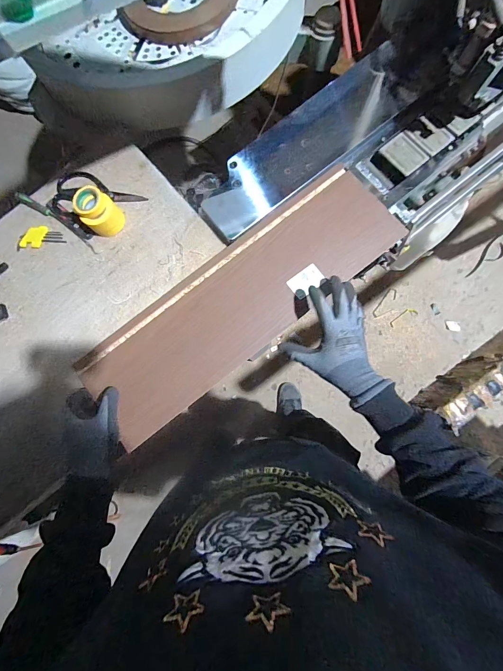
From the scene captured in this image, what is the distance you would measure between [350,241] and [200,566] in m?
0.524

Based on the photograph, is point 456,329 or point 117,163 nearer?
point 117,163

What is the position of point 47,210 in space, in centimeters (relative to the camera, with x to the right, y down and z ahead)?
(-42.6, -26.2, 61.3)

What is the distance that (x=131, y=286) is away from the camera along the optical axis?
59.0 cm

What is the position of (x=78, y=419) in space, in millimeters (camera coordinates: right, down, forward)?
(-270, 129, 477)

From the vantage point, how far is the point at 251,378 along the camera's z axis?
152.0 centimetres

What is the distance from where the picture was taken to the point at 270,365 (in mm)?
1512

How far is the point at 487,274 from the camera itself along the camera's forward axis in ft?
5.117

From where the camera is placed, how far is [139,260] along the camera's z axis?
23.31 inches

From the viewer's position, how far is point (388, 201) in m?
0.588

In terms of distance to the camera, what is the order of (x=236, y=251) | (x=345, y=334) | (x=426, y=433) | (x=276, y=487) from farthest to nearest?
1. (x=236, y=251)
2. (x=345, y=334)
3. (x=426, y=433)
4. (x=276, y=487)

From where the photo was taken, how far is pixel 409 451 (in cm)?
42.3

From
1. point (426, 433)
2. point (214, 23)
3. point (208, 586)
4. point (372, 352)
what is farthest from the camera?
point (372, 352)

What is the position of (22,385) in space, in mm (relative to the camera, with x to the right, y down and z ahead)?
(-443, 94, 583)

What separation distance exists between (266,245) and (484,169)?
56.6 centimetres

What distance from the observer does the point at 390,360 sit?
1.528 m

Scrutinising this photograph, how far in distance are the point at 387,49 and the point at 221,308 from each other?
600mm

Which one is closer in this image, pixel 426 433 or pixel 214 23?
pixel 426 433

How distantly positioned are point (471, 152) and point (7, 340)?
1095 mm

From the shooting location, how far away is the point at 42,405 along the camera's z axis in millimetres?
582

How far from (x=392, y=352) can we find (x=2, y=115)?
2.494m

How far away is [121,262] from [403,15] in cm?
72.4
